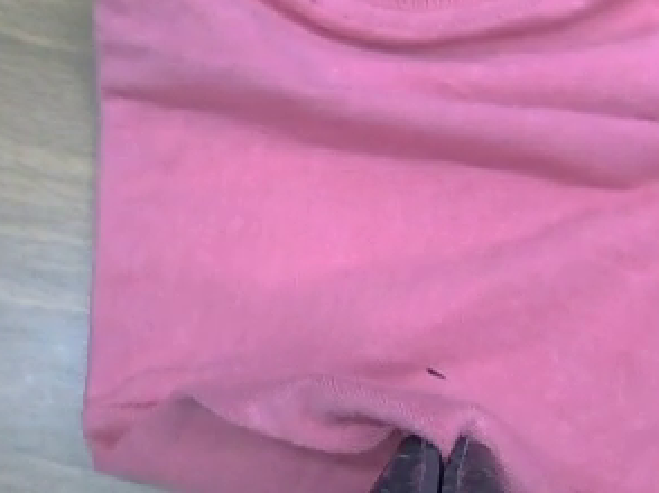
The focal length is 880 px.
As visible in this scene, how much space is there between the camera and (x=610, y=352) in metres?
0.226

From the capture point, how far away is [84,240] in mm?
234

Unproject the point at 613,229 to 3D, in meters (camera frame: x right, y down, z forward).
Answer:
(0.077, -0.005, 0.233)

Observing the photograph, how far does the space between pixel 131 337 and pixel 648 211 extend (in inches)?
5.50

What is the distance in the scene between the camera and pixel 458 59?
0.242 meters

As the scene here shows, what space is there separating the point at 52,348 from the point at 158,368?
0.027 m

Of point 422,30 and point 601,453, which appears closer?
point 601,453

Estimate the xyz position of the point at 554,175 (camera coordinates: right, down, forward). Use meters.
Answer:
(0.061, -0.019, 0.238)

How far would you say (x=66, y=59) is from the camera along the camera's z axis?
0.246m

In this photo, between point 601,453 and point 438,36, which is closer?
point 601,453

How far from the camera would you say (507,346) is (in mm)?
225

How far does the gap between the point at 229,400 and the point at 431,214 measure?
0.073 m

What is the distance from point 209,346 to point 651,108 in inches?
5.31

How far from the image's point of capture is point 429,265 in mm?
229

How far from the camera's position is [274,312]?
0.225 m

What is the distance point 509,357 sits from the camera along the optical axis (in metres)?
0.225

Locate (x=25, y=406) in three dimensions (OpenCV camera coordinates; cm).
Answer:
(-7.2, 3.9, 22.3)

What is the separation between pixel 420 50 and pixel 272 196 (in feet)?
0.181

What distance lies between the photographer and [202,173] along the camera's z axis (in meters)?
0.236

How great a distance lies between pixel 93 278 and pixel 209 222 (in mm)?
32
